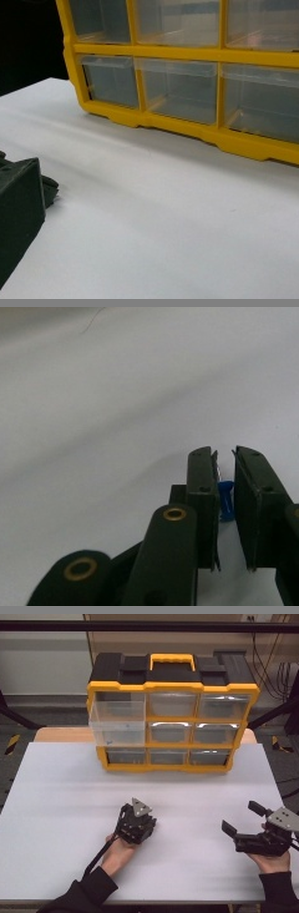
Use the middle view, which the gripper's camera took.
### Is the spot at pixel (83, 481) nearer to the point the photo was taken from than the spot at pixel (283, 579)? Reply YES or NO.
NO.

### Is the spot at pixel (32, 475) nearer to the point the photo was taken from than the spot at pixel (261, 565)? Reply YES or NO.
NO.

### Is the spot at pixel (228, 338) nearer to the point the photo was taken from than the spot at pixel (254, 445)? Reply YES or NO.
NO.

### Please give distance of the spot at pixel (83, 481) from the spot at pixel (228, 338). Reply in plain English.
The straight-line distance between the spot at pixel (83, 481) and the spot at pixel (228, 338) is 0.111 meters.

### The spot at pixel (279, 537) is how far from the camera? Reply in plain English.
From the viewpoint of this photo, the spot at pixel (279, 537) is 0.067 meters away.

### So how far is the spot at pixel (279, 537) from the spot at pixel (261, 565)? Reply in plain English.
In the real scene, the spot at pixel (279, 537) and the spot at pixel (261, 565) are separated by 0.010 meters, point to point.

### Measure the spot at pixel (32, 475) to the spot at pixel (254, 445), straight line. Reply in plain English.
Taking depth into account, the spot at pixel (32, 475) and the spot at pixel (254, 445) are 0.094 meters apart.

